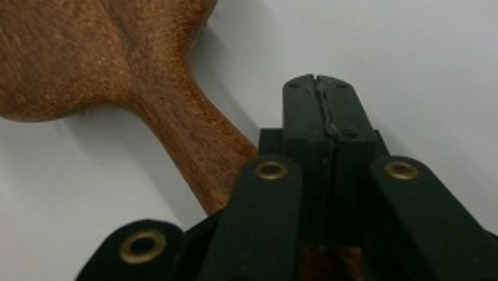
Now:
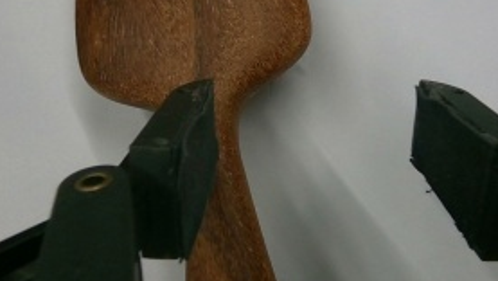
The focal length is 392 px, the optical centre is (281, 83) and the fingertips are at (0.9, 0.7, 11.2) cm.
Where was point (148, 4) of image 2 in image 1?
[31, 0]
